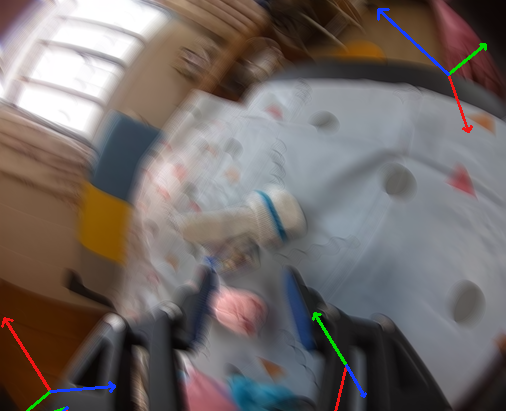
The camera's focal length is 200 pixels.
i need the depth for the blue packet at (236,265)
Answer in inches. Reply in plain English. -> Depth: 9.3 inches.
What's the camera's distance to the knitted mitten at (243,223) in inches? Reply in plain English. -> Depth: 7.7 inches.
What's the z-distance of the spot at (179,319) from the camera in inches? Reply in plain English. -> Its depth is about 2.9 inches.
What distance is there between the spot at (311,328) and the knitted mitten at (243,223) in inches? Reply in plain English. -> approx 5.4 inches
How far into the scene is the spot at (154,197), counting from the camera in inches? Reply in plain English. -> 19.2 inches, roughly.
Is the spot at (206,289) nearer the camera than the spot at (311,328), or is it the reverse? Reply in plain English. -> The spot at (311,328) is closer to the camera.
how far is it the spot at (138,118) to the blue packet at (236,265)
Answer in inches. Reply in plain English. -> 42.7 inches or so.
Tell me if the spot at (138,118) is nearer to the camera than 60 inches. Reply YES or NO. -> YES
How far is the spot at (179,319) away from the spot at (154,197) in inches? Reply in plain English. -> Roughly 19.1 inches.
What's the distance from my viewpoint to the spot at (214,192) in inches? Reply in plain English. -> The depth is 13.9 inches.
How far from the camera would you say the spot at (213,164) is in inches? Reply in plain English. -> Around 15.2 inches.
